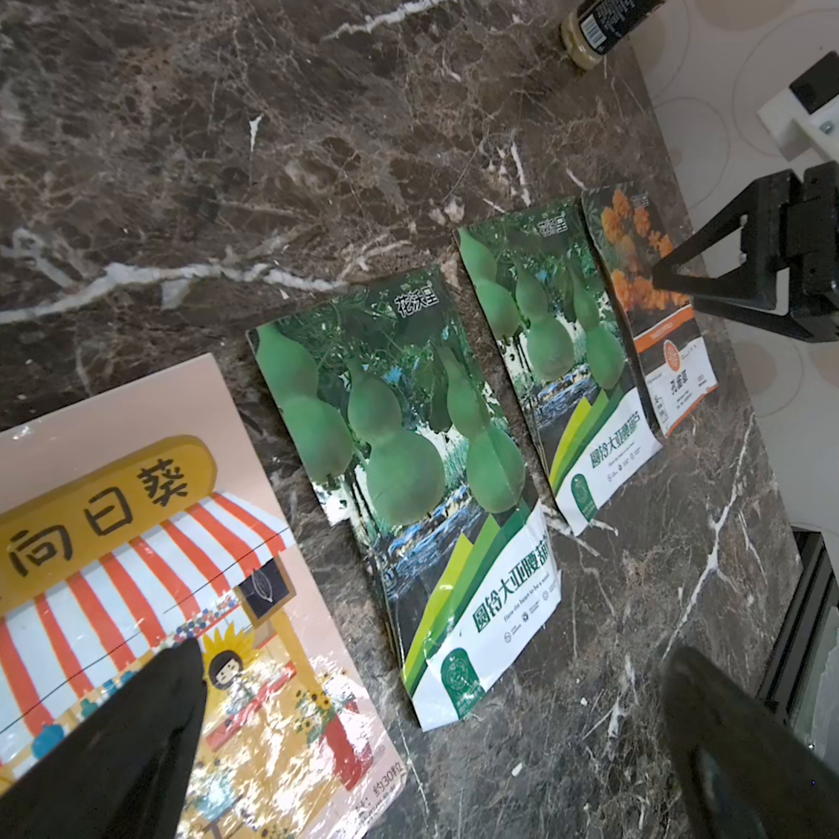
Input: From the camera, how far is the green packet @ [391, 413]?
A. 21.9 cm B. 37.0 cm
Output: A.
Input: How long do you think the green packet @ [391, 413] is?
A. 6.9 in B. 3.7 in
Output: A.
